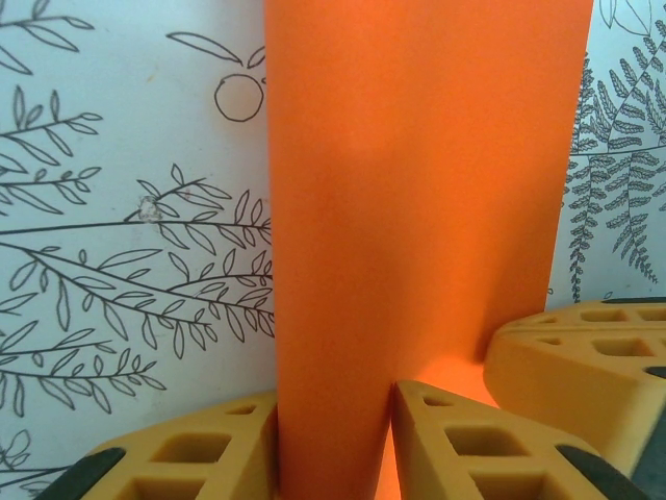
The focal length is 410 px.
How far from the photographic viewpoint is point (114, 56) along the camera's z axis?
2.43 inches

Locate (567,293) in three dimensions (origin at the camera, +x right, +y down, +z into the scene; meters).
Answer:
(0.074, 0.013, 0.126)

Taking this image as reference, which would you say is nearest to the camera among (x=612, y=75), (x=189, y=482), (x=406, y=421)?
(x=189, y=482)

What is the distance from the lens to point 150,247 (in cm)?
7.1

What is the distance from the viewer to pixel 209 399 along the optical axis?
8.3 cm

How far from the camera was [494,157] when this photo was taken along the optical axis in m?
0.095

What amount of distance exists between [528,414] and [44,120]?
114mm

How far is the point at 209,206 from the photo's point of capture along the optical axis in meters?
0.074

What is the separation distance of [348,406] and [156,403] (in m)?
0.037

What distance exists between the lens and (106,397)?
7.4cm

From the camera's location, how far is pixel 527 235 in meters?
0.108

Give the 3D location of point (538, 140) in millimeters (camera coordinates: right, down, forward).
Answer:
(52, -27, 100)

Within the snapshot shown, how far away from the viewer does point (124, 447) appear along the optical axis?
65mm

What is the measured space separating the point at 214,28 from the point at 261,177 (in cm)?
2.6

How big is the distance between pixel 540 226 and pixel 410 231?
49 millimetres

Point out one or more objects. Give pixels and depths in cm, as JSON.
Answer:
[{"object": "paper", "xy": [415, 188], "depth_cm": 8.1}]

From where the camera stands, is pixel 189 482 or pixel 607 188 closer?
pixel 189 482

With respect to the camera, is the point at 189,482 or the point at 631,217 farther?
the point at 631,217
